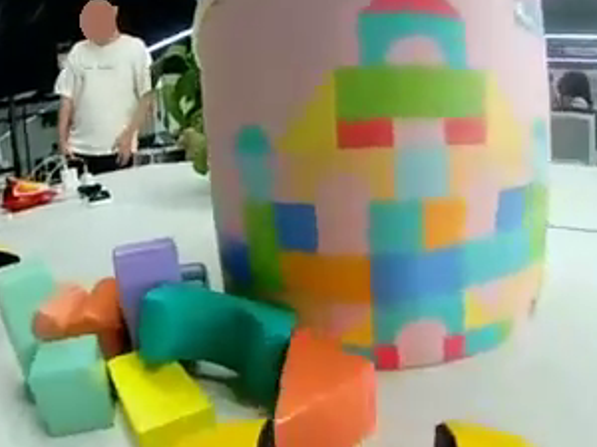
Prompt: Measure the orange block at (321,404) to the tall pink bucket at (377,130), straight line. Give it in centimeters. Tell me briefly.
Response: Straight line: 9.4 centimeters.

Prompt: If I'm looking through this camera, how far away is the dark green arch at (217,332) in centimeters? Tell me briefly.
Response: 16.5 centimeters or so.

Prompt: I need the actual distance from the purple block at (144,279) to the yellow block at (158,398), not the on-screen one. Give it in centimeters. Answer in a sentence.
Response: I get 5.7 centimeters.

Prompt: What is the distance between the camera and the orange block at (321,404) in centimeters? Answer in a sentence.
Response: The depth is 11.4 centimeters.

Prompt: Work out how far the point at (317,219) is from the camera's viewpoint. Give it in centimeters. Tell me briefly.
Response: Approximately 15.9 centimeters.

Prompt: Of the tall pink bucket at (377,130) and the purple block at (144,279), which one is farther from the camera? Tell me briefly.
Response: The purple block.

